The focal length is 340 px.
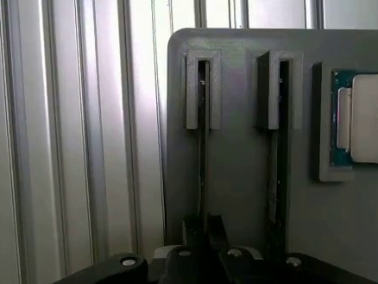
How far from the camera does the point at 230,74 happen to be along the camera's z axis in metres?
0.173

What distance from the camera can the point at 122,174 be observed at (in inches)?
7.11

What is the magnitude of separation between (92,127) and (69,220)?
2.05 inches

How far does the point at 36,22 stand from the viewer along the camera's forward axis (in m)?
0.173

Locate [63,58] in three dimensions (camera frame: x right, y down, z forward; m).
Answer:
(-0.067, -0.044, 0.176)

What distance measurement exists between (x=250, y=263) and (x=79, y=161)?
0.111m

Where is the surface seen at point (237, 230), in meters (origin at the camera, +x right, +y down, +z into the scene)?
(0.025, 0.046, 0.179)

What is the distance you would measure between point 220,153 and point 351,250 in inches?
3.41

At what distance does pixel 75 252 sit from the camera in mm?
183

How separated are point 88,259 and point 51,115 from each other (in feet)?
0.262

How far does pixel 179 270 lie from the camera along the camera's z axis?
100 millimetres

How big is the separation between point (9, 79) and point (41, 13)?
3.9 cm

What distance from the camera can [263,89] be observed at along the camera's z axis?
0.529 ft

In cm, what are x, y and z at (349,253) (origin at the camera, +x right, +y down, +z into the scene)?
(8.4, 5.9, 18.4)

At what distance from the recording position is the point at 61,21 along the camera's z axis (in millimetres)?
174

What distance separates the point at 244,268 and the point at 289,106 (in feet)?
0.258

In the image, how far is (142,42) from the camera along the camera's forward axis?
0.578 feet

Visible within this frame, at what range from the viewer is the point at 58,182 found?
0.181 metres
